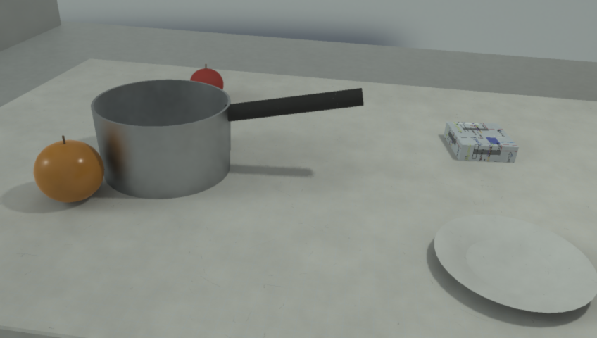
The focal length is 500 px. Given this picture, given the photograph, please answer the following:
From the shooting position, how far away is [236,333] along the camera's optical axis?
1.398 ft

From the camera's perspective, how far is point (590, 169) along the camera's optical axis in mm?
729

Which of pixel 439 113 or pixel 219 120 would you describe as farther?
pixel 439 113

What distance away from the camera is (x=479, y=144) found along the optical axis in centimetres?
72.5

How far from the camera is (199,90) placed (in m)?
0.71

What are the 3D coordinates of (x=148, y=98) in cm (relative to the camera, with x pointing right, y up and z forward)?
(-21.1, 9.9, 70.9)

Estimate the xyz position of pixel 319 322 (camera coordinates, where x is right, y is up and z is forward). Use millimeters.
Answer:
(19, -134, 442)

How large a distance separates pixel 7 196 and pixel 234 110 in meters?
0.29

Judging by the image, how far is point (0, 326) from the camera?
422mm

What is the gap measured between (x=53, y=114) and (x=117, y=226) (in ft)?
1.20

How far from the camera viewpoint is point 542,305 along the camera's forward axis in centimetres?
45.3

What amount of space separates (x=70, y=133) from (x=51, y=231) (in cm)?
26.2

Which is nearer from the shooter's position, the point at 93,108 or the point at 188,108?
the point at 93,108

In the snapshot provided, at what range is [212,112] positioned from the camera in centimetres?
70.8

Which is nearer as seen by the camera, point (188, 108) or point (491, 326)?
point (491, 326)

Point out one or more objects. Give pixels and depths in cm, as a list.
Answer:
- box [480,142]: 73.2 cm
- pot [183,146]: 58.3 cm
- plate [516,263]: 52.0 cm

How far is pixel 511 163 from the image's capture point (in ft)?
2.42

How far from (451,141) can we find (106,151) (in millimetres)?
494
